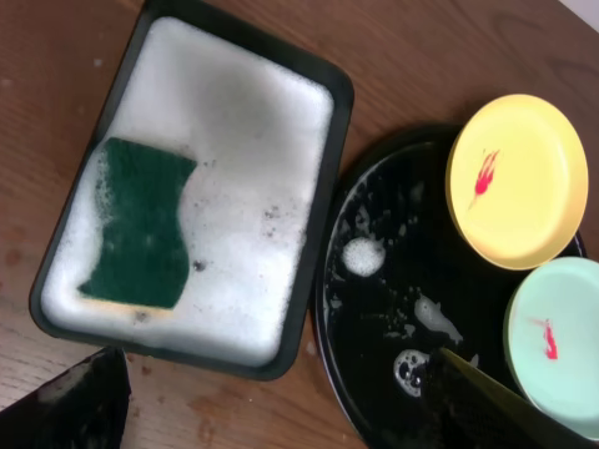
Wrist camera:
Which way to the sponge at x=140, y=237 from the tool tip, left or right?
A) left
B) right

A

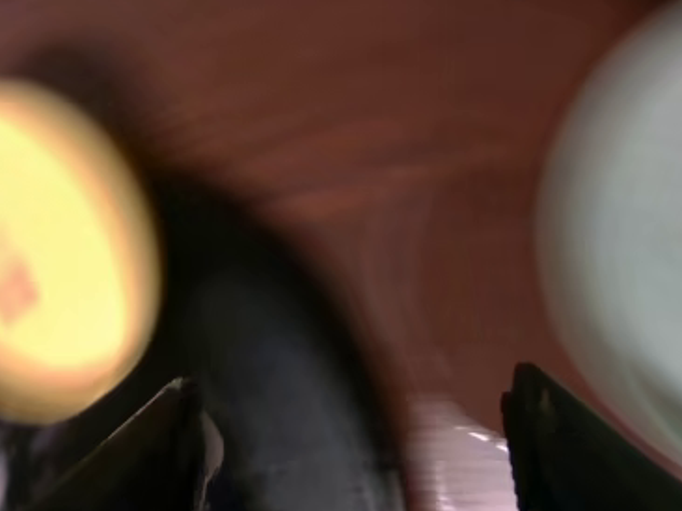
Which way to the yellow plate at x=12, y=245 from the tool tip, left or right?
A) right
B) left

B

